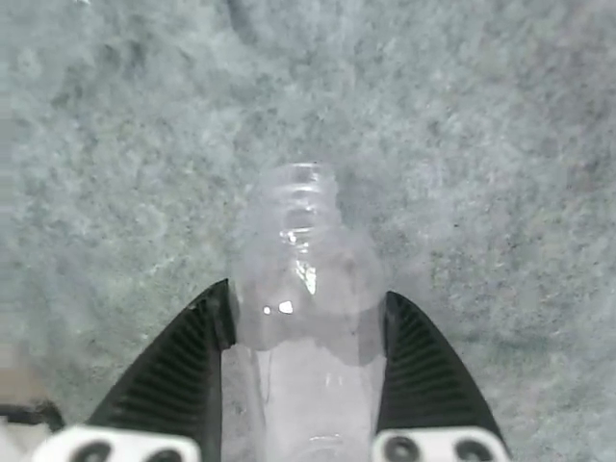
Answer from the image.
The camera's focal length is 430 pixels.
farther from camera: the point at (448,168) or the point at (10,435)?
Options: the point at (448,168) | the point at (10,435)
the point at (10,435)
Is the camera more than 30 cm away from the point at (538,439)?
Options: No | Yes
No
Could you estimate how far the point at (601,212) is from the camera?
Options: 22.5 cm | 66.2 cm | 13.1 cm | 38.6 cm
13.1 cm
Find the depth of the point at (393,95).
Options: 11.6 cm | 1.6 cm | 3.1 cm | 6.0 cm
11.6 cm
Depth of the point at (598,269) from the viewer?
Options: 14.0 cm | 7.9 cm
14.0 cm
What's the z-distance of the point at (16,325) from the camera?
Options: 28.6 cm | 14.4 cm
14.4 cm
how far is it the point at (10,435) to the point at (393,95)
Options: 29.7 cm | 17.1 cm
17.1 cm
